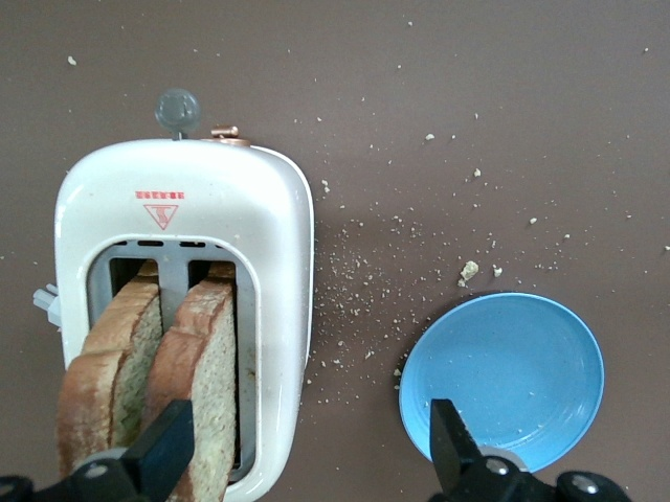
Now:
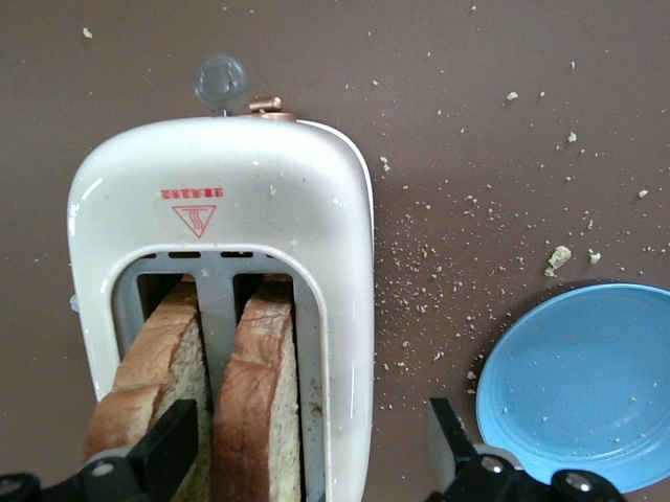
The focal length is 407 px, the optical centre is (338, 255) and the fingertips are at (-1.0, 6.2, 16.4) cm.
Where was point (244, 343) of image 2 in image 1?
[182, 318]
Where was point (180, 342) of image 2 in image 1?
[140, 320]
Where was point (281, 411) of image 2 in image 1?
[208, 374]
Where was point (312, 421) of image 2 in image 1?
[247, 384]
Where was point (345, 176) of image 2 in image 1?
[282, 188]
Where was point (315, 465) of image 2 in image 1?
[249, 423]
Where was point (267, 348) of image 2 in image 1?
[200, 323]
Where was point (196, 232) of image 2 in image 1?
[161, 225]
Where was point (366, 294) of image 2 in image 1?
[295, 281]
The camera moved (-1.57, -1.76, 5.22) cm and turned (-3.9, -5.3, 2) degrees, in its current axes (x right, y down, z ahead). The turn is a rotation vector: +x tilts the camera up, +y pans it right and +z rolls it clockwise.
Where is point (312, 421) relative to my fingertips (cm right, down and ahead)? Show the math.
In image 1: (247, 384)
Lens distortion: small
Corrected for the turn = (247, 384) rotated by (3.9, 5.3, -2) degrees = (291, 355)
Shift in y = 355 - 421 = -66 px
Pixels from centre = 355 - 255 = 100 px
Depth = (focal length * move down - pixels from centre * move ahead) / shift = (407 * (-1.76) - 100 * 5.22) / (-66) = (-716.32 - 522) / (-66) = -1238.32 / (-66) = 18.8 cm
Right of the camera = (x - centre x) * depth / focal length = (312 - 338) * 18.8 / 407 = -1.2 cm
Down from the camera = (y - centre y) * depth / focal length = (421 - 255) * 18.8 / 407 = 7.7 cm
From the fingertips = (right, down, depth) - fingertips = (-1.2, 7.7, 18.8) - (-1.0, 6.2, 16.4) = (-0.2, 1.5, 2.4) cm
Would closing now pinch that exact spot? no
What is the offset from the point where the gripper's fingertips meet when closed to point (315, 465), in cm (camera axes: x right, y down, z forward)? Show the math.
In image 1: (249, 423)
Lens distortion: small
Corrected for the turn = (249, 423) rotated by (3.9, 5.3, -2) degrees = (295, 391)
Shift in y = 391 - 465 = -74 px
Pixels from centre = 391 - 255 = 136 px
Depth = (focal length * move down - pixels from centre * move ahead) / shift = (407 * (-1.76) - 136 * 5.22) / (-74) = (-716.32 - 709.92) / (-74) = -1426.24 / (-74) = 19.3 cm
Right of the camera = (x - centre x) * depth / focal length = (315 - 338) * 19.3 / 407 = -1.1 cm
Down from the camera = (y - centre y) * depth / focal length = (465 - 255) * 19.3 / 407 = 10.0 cm
From the fingertips = (right, down, depth) - fingertips = (-1.1, 10.0, 19.3) - (-1.0, 6.2, 16.4) = (-0.1, 3.8, 2.9) cm
Would closing now pinch that exact spot? no
